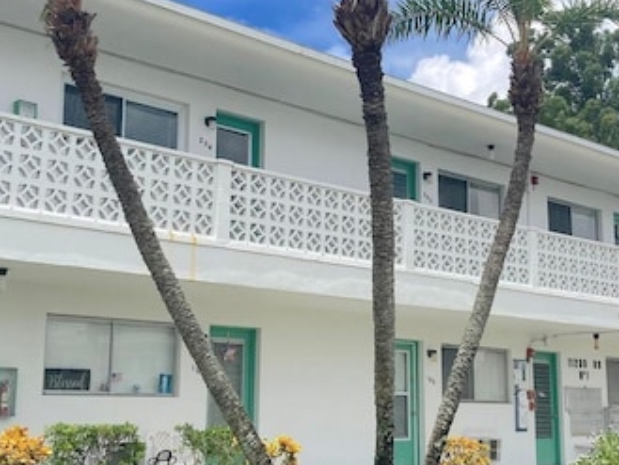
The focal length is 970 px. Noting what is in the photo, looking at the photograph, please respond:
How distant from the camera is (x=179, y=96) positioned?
14862mm

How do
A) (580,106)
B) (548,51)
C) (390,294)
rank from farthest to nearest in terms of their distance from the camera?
(580,106)
(548,51)
(390,294)

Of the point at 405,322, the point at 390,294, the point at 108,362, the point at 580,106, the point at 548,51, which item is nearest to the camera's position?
the point at 390,294

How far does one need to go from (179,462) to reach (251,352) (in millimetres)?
2146

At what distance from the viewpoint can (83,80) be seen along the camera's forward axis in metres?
8.40

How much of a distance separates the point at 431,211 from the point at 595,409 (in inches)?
295

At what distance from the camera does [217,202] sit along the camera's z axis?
1275 centimetres

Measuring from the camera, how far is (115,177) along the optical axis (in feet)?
26.9

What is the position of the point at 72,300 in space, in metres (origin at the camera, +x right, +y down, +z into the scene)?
(-3.17, 0.91, 13.07)

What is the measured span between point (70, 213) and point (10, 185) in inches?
30.3

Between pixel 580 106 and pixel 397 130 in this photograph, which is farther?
pixel 580 106

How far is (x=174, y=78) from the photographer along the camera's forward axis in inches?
584

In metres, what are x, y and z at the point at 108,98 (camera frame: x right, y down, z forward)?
(-2.90, -1.93, 14.12)

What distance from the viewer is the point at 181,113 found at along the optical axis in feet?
49.0

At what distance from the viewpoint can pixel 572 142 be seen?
18.8m

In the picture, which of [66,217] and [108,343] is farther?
[108,343]

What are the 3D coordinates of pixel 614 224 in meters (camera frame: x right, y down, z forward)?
(7.22, -0.18, 22.66)

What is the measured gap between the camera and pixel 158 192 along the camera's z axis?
12.3 m

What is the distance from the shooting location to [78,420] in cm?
1285

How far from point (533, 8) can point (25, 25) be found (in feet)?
22.9

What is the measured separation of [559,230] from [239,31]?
34.0 feet

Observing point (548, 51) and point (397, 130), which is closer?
point (548, 51)

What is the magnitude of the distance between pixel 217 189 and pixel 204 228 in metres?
0.56
